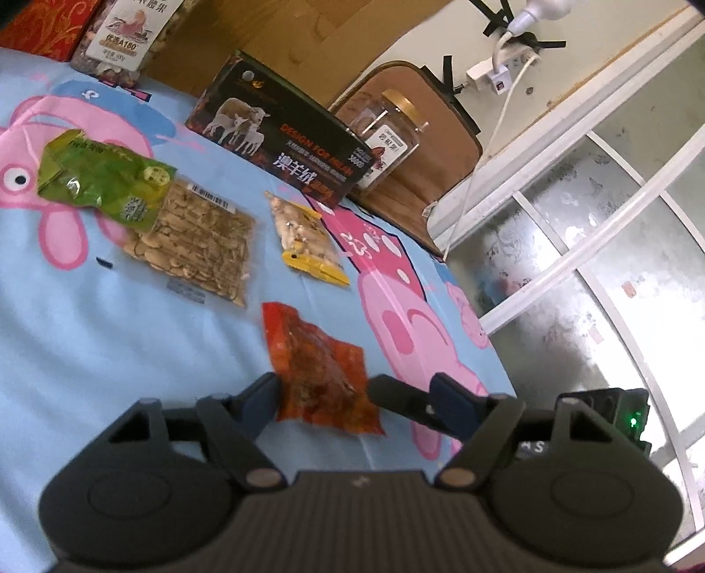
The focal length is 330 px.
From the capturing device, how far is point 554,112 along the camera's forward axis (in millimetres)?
602

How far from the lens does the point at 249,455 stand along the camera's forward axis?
6.7cm

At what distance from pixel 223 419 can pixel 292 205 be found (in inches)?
8.82

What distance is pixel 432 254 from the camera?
2.118 ft

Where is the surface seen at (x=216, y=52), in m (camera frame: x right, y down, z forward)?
(-0.194, -0.337, 0.314)

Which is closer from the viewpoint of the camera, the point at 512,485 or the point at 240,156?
the point at 512,485

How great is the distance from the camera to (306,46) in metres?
0.364

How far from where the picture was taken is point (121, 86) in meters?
0.200

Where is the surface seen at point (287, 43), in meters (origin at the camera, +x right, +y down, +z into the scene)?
(-0.103, -0.367, 0.348)

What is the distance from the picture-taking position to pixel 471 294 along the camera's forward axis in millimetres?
750

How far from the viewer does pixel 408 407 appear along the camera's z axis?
0.177 metres

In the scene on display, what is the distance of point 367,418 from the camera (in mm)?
190

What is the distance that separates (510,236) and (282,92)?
0.624m

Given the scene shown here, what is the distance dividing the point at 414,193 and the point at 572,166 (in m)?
0.408

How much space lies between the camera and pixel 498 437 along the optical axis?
0.233 ft

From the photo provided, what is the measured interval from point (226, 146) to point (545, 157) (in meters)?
0.724

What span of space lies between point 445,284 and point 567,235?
33.7 cm

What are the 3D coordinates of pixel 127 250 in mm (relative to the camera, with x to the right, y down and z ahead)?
(-110, -25, 126)

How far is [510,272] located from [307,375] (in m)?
0.652

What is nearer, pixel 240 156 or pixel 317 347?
pixel 317 347

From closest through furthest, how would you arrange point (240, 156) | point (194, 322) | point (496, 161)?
point (194, 322)
point (240, 156)
point (496, 161)

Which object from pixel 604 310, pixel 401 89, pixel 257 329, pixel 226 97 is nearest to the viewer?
pixel 257 329

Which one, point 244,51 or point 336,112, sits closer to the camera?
point 244,51
